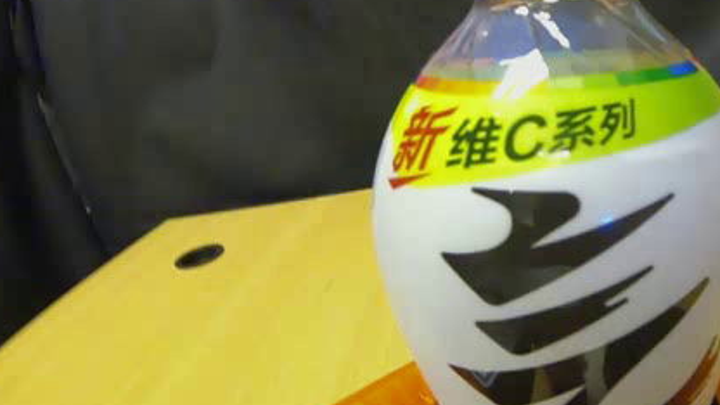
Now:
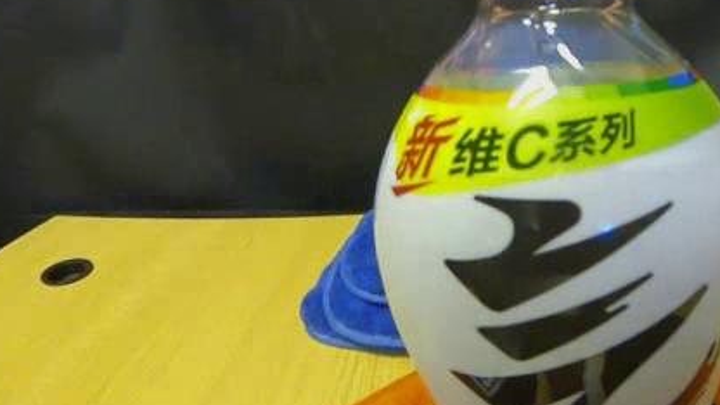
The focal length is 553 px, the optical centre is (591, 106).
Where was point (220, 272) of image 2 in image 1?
[353, 225]
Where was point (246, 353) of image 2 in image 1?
hidden
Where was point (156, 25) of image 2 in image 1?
[244, 39]
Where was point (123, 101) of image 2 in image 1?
[222, 106]
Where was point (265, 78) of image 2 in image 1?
[356, 69]
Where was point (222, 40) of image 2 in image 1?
[312, 41]
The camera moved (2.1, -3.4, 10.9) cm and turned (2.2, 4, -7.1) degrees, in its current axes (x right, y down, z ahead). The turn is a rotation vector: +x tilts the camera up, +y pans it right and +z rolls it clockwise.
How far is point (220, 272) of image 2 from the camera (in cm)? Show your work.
Same point in image 1: (353, 225)
Lens distortion: too large to triangulate
Depth by eye ≈ 35.3 cm
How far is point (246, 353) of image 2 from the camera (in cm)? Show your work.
Same point in image 1: hidden, so can't triangulate
Depth by eye ≈ 25.1 cm
